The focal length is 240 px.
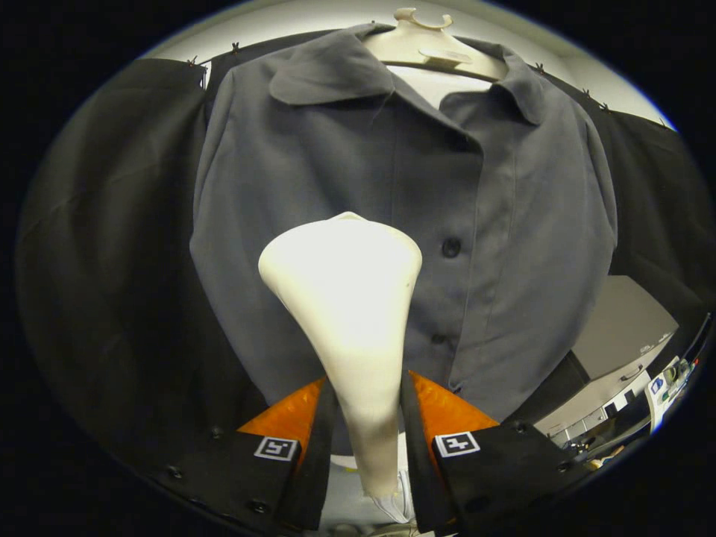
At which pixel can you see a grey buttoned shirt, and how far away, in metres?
[517, 224], 0.197 metres

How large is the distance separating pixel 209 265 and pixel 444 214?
0.21m

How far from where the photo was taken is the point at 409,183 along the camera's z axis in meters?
0.18

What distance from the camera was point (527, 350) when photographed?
0.843 ft

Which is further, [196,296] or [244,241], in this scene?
[196,296]

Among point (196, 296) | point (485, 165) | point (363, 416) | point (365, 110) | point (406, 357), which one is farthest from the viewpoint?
point (196, 296)

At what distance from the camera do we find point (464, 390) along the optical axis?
0.911ft

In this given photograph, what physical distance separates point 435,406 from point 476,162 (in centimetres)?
20.7

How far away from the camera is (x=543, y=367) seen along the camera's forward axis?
0.857 feet

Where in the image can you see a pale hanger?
(431, 48)

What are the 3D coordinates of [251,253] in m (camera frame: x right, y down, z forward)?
(-0.093, -0.015, 0.199)

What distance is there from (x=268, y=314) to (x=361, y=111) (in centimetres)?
22.1

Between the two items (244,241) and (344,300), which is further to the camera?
(244,241)

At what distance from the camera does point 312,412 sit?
3.66 inches

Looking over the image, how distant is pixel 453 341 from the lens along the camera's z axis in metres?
0.24

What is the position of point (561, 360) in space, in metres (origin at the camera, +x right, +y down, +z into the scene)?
(0.327, 0.166, 0.261)

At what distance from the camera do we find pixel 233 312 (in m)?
0.21

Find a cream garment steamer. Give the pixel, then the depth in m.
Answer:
[347, 299], 0.128 m

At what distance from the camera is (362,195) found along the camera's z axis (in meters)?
0.19

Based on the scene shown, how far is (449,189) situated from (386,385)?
176 millimetres
